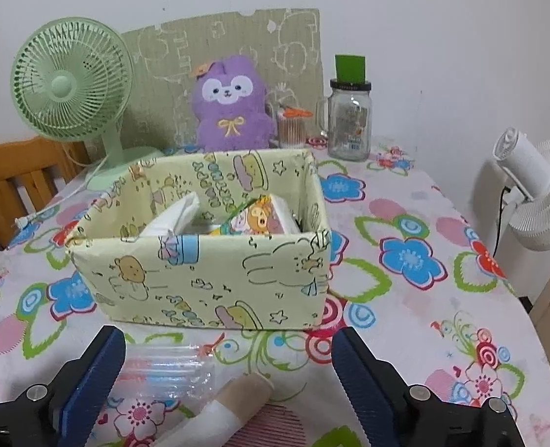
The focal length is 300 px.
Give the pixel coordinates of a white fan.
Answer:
[544,193]

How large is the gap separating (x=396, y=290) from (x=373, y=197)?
0.576 feet

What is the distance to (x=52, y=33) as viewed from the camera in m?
0.288

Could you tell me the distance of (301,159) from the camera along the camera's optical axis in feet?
0.991

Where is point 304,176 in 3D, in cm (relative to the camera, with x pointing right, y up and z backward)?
(2.9, 4.6, -29.2)

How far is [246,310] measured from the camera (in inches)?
8.40

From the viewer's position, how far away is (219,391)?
18.4 centimetres

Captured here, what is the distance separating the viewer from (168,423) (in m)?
0.166

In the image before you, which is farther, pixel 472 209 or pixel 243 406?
pixel 472 209

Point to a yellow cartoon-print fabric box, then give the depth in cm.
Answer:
(200, 277), 19.4 cm

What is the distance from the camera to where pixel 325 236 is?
18.1 cm

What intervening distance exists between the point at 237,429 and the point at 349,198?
0.323m

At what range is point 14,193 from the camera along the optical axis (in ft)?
2.074

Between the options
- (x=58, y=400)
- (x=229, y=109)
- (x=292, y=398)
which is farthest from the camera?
(x=229, y=109)

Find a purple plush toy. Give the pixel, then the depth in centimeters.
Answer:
(232, 105), 48.3 centimeters

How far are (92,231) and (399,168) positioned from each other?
47.2 cm

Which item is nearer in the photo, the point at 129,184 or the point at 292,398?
the point at 292,398

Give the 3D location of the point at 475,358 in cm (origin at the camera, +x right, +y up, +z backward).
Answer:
(17.6, -10.6, -19.7)

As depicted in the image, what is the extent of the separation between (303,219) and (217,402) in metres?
0.172

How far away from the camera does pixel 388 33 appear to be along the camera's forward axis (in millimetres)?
503

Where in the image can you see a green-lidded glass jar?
(349, 114)
